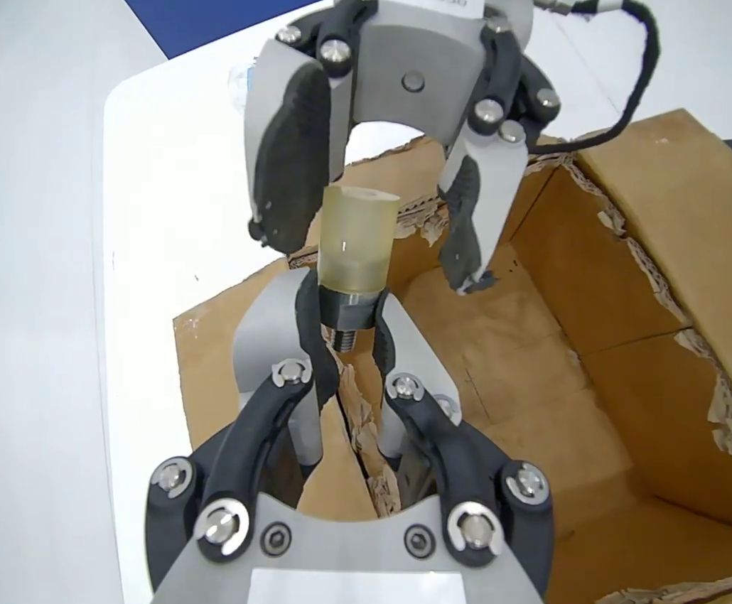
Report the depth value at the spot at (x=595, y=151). around 0.251 m
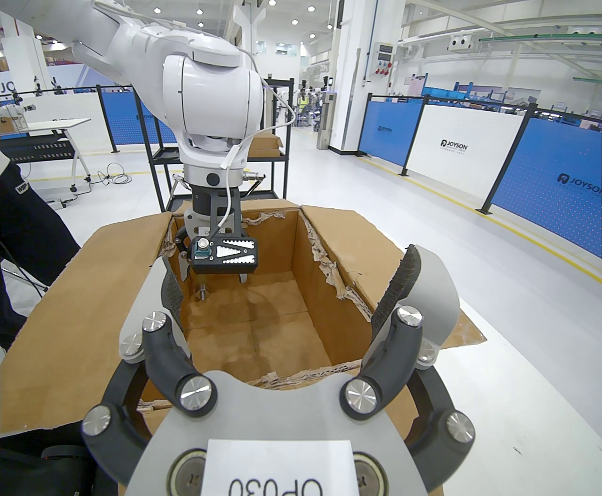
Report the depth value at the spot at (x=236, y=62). around 0.224 m
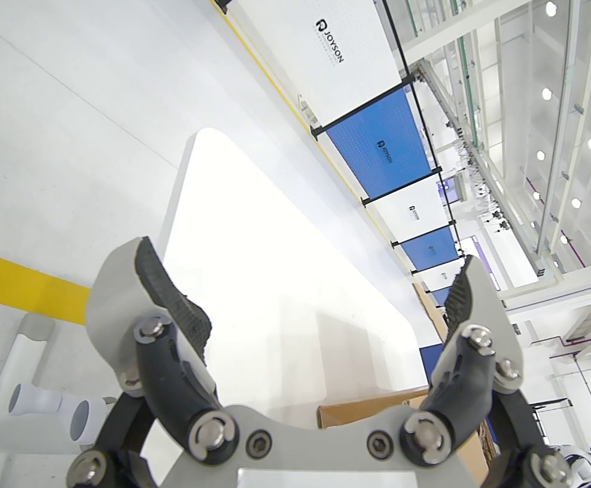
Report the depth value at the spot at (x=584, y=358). around 6.252 m
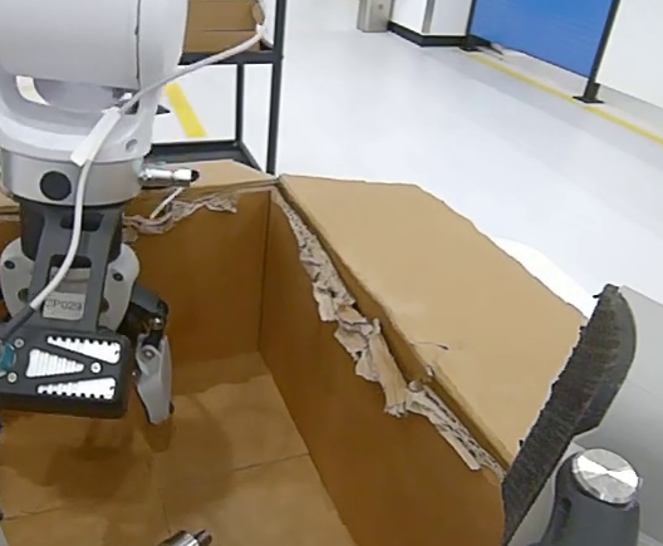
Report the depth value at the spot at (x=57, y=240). around 0.296 m
